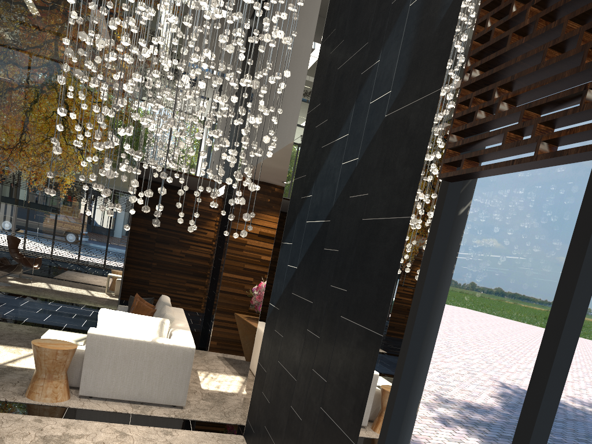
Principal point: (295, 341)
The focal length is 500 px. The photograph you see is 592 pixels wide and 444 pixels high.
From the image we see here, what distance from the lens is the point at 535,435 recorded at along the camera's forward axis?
1328 millimetres

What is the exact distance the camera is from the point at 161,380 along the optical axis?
501cm

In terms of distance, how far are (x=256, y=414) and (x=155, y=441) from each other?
2.92ft

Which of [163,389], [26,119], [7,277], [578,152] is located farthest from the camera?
[7,277]

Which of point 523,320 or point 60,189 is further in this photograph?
point 60,189

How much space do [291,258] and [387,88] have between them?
5.34 feet

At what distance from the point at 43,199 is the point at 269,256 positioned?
3.46 m

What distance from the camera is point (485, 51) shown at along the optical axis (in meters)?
1.73

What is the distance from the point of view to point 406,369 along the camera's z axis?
2.01 metres

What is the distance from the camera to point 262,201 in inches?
307

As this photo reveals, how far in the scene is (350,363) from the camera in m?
2.66

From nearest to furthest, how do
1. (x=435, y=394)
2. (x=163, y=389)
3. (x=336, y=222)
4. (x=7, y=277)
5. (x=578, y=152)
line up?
1. (x=578, y=152)
2. (x=435, y=394)
3. (x=336, y=222)
4. (x=163, y=389)
5. (x=7, y=277)

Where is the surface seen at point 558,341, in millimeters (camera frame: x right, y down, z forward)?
(677, -1, 1287)

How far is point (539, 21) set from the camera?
147 cm

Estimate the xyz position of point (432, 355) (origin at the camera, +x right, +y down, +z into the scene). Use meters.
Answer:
(0.53, 0.05, 1.92)

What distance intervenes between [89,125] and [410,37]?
167cm

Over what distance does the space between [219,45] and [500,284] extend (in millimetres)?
2509

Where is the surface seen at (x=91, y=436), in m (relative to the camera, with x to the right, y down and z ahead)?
(-1.67, 0.77, 4.06)

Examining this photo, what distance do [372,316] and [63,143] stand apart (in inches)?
265

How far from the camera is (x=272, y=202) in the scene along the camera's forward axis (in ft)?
25.6

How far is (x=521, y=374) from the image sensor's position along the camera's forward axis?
4.81 ft

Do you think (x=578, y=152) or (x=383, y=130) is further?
(x=383, y=130)

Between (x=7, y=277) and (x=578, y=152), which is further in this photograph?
(x=7, y=277)
